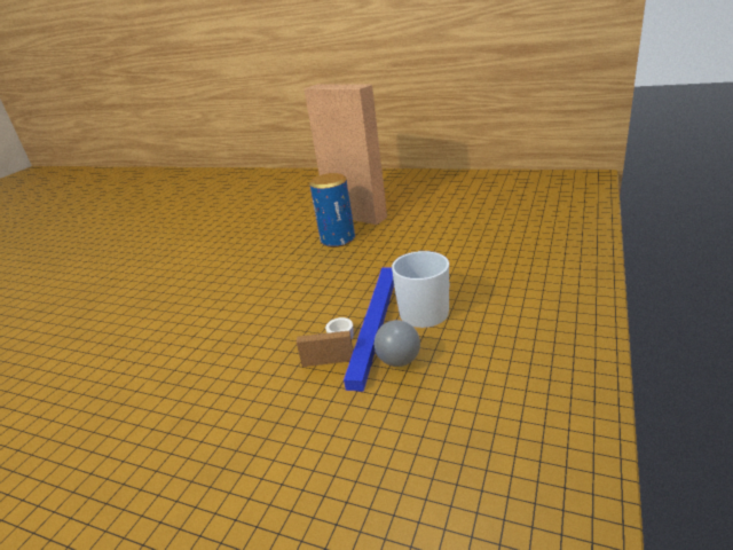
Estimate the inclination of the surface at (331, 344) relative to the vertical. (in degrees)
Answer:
2°
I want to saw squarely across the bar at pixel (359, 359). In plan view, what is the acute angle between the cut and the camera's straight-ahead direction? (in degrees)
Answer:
78°
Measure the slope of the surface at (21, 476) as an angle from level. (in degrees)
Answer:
0°
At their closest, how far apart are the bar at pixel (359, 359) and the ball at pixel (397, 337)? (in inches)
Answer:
0.3 inches
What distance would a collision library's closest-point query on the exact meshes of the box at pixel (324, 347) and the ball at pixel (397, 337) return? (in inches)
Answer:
1.2 inches
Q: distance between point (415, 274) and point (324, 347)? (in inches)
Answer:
7.0 inches
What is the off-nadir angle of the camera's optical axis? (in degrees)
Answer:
60°
